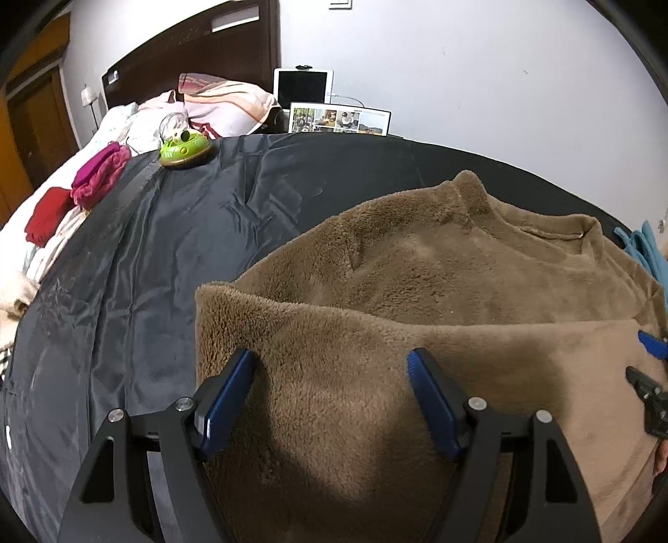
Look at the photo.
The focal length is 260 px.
Query: distance camera the brown fleece sweater at (418, 267)
In mm, please.
Result: 150 mm
Query: distance camera the tablet at (303, 86)
In mm, please.
Result: 631 mm
Query: distance camera the green toy at (183, 150)
In mm, please.
Result: 248 mm
